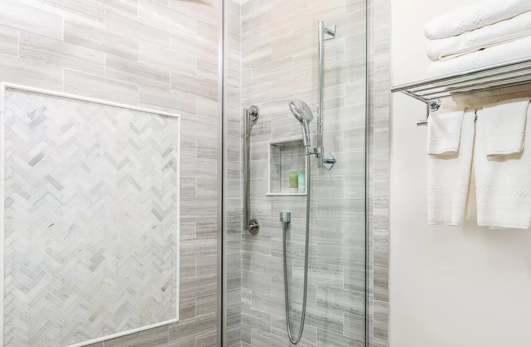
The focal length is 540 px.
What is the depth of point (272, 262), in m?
2.328
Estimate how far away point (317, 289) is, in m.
2.542
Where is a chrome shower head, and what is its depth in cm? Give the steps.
Location: (302, 118)
Opposite edges: (296, 99), (310, 146)
Apparent size = √((310 − 296)² + (146 − 99)²) = 49 px
True size ≈ 22.1 cm
Distance = focal length × true size / apparent size = 540 × 22.1 / 49 = 243.6 cm
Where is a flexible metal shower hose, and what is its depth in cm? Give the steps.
Location: (306, 258)
Opposite edges: (293, 343), (307, 154)
Apparent size = √((307 − 293)² + (343 − 154)²) = 190 px
True size ≈ 83.6 cm
Distance = focal length × true size / apparent size = 540 × 83.6 / 190 = 237.6 cm
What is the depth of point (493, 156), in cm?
238.2
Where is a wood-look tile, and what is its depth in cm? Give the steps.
Location: (60, 54)
Opposite edges: (20, 43), (104, 65)
Apparent size = √((104 − 20)² + (65 − 43)²) = 87 px
True size ≈ 32.3 cm
Distance = focal length × true size / apparent size = 540 × 32.3 / 87 = 200.5 cm
